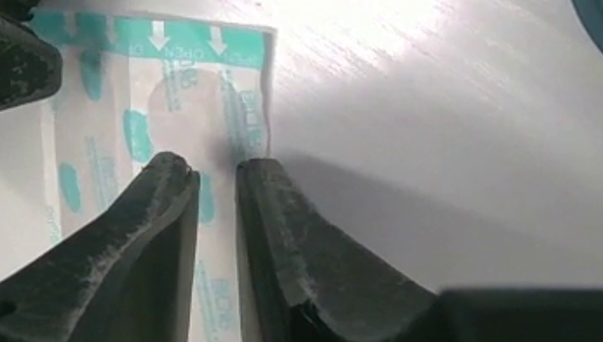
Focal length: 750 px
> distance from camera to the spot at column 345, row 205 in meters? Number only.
0.155
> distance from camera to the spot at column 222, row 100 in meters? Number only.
0.159
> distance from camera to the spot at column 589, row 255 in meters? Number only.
0.138
